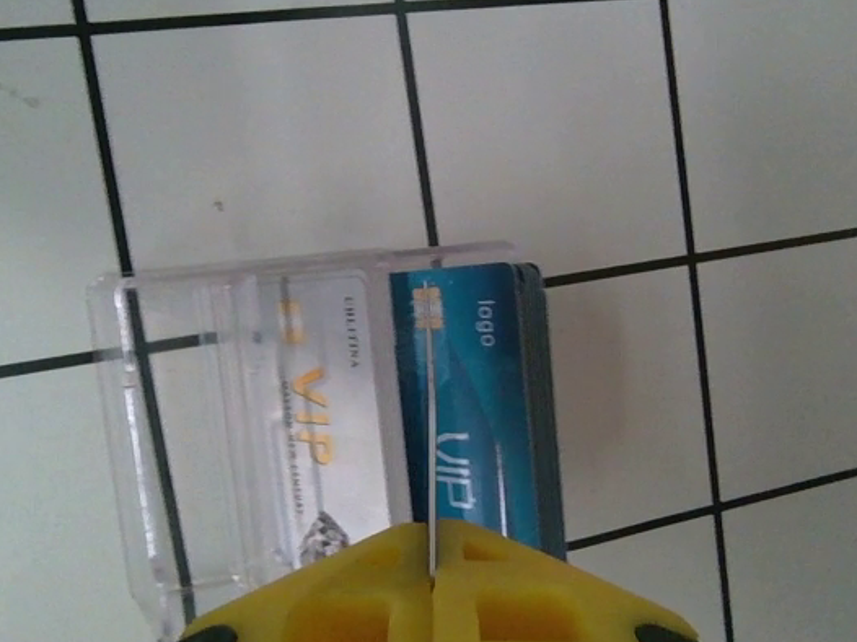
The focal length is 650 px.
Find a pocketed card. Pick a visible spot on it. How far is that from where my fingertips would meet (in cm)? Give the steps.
Where the fingertips would meet: at (427, 555), depth ≈ 9.3 cm
Pocketed card: at (484, 445), depth ≈ 16.2 cm
Ahead = object depth − fingertip depth = 16.2 − 9.3 = 6.9 cm
Right of the fingertips ≈ 1.6 cm
Down from the fingertips ≈ -0.2 cm
Total distance = √(ahead² + right² + down²) = √(6.9² + 1.6² + (-0.2)²) = 7.1 cm
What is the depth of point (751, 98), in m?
0.25
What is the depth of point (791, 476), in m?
0.26
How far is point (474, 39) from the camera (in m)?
0.22
